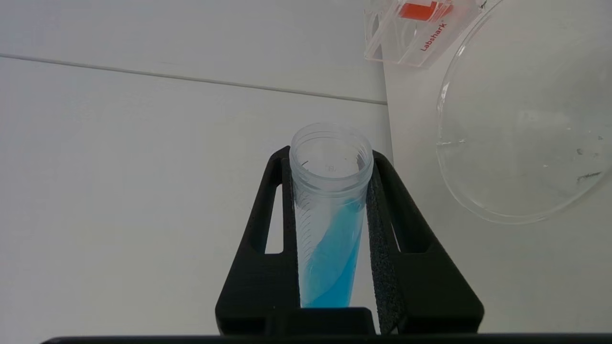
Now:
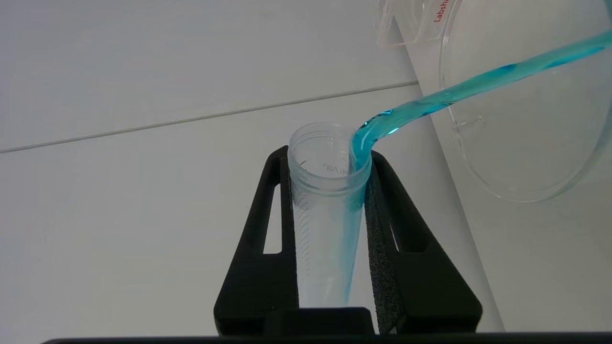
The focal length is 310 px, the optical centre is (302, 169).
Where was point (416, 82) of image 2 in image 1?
[384, 102]
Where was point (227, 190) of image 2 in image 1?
[171, 158]
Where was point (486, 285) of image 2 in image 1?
hidden
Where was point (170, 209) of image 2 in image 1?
[100, 163]
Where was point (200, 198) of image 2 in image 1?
[139, 160]
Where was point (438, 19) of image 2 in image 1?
[424, 48]
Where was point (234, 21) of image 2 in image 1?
out of view
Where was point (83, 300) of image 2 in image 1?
out of view
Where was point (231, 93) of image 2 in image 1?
[199, 58]
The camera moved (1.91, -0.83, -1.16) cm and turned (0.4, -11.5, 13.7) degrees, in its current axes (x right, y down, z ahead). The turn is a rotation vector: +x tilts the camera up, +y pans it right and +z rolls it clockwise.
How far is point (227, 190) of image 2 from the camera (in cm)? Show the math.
Match in image 1: (171, 158)
Lens distortion: small
With the camera's turn undone = (171, 158) rotated by (-0.4, 11.5, -13.7) degrees = (240, 183)
Parallax in x = 240 - 227 = 13 px
Pixels from centre = 240 - 302 = -62 px
Depth = (focal length * move right - pixels from centre * move ahead) / parallax = (310 * 1.91 - (-62) * (-1.16)) / 13 = (592.1 - 71.92) / 13 = 520.18 / 13 = 40.0 cm
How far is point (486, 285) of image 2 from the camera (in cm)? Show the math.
Match in image 1: hidden, so can't triangulate
Depth by eye: about 33.7 cm
